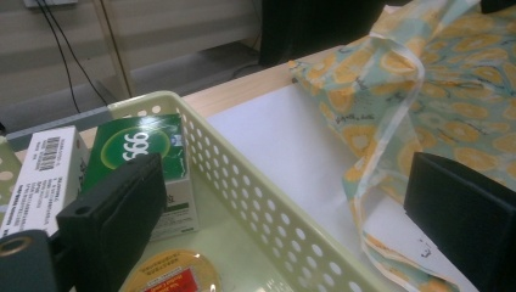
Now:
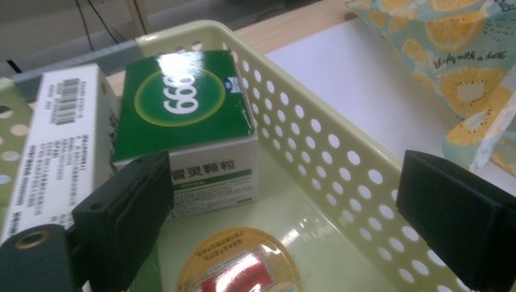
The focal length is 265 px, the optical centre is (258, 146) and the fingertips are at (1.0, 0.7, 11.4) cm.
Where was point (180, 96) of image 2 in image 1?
[136, 149]
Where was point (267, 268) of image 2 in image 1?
[195, 279]
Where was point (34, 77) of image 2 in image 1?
[24, 135]
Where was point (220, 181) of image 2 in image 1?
[164, 213]
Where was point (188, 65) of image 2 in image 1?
[144, 125]
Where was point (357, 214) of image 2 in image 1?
[268, 237]
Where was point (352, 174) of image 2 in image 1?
[260, 204]
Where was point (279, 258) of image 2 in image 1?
[206, 272]
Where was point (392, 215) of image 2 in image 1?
[285, 234]
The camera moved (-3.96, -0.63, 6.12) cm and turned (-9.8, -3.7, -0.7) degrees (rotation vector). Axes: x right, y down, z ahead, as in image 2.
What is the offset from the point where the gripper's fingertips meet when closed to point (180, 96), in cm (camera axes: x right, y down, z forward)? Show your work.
Match in image 1: (136, 149)
Lens distortion: small
With the camera's turn undone = (136, 149) rotated by (9.8, 3.7, 0.7) degrees = (155, 102)
Parallax in x = 155 − 180 = -25 px
Pixels from centre = 155 − 258 = -103 px
Depth = (focal length × move right − pixels from centre × move ahead) / parallax = (265 × (-3.96) − (-103) × 6.12) / (-25) = (-1049.4 − (-630.36)) / (-25) = -419.04 / (-25) = 16.8 cm
Right of the camera = (x − centre x) × depth / focal length = (180 − 258) × 16.8 / 265 = -4.9 cm
Down from the camera = (y − centre y) × depth / focal length = (96 − 146) × 16.8 / 265 = -3.2 cm
Offset = (right, down, depth) − fingertips = (-4.9, -3.2, 16.8) − (1.0, 0.7, 11.4) = (-5.9, -3.9, 5.4) cm
Between the fingers? no
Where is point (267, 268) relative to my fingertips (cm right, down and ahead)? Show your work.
Match in image 1: (195, 279)
Lens distortion: small
With the camera's turn undone = (195, 279) rotated by (9.8, 3.7, 0.7) degrees = (215, 224)
Parallax in x = 215 − 267 = -52 px
Pixels from centre = 215 − 258 = -43 px
Depth = (focal length × move right − pixels from centre × move ahead) / parallax = (265 × (-3.96) − (-43) × 6.12) / (-52) = (-1049.4 − (-263.16)) / (-52) = -786.24 / (-52) = 15.1 cm
Right of the camera = (x − centre x) × depth / focal length = (267 − 258) × 15.1 / 265 = 0.5 cm
Down from the camera = (y − centre y) × depth / focal length = (268 − 146) × 15.1 / 265 = 7.0 cm
Offset = (right, down, depth) − fingertips = (0.5, 7.0, 15.1) − (1.0, 0.7, 11.4) = (-0.5, 6.3, 3.7) cm
Between the fingers? no
